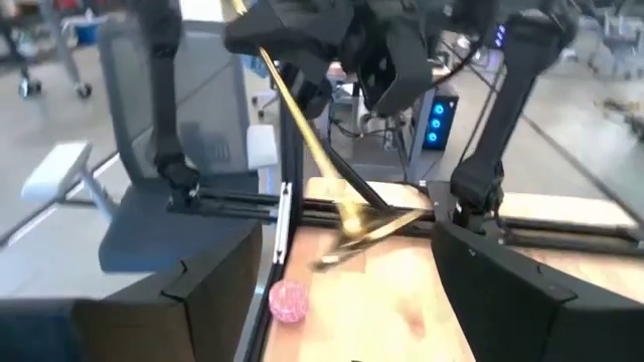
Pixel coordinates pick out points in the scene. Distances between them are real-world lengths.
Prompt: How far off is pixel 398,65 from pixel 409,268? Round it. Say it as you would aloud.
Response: Forty-six centimetres

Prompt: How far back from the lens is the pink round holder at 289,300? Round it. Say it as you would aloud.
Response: Fifty centimetres

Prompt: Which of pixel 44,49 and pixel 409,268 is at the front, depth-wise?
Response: Pixel 409,268

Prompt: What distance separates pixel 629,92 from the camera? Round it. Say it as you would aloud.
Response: Three hundred ninety-one centimetres

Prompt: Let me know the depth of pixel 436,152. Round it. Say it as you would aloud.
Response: Two hundred sixty-four centimetres

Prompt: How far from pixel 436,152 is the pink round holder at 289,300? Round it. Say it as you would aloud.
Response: Two hundred thirty-nine centimetres

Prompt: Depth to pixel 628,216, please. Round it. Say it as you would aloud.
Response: Seventy-three centimetres

